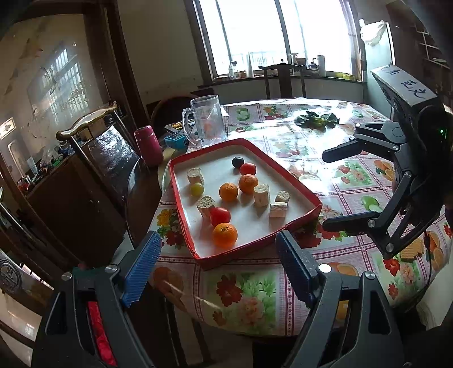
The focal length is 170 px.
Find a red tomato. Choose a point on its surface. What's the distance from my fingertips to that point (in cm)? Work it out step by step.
Where the fingertips would meet: pixel (217, 231), depth ≈ 13.1 cm
Red tomato: pixel (220, 215), depth ≈ 25.9 cm
Forward = object depth - fingertip depth = 25.9 - 13.1 = 12.8 cm
Right of the fingertips ≈ 0.5 cm
Down from the fingertips ≈ 0.9 cm
Total distance = √(forward² + right² + down²) = √(12.8² + 0.5² + 0.9²) = 12.8 cm
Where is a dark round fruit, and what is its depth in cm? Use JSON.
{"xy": [238, 161], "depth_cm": 38.4}
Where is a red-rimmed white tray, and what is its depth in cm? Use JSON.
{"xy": [257, 229], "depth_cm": 25.5}
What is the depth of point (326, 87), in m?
1.33
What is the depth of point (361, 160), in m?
0.33
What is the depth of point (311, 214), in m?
0.22
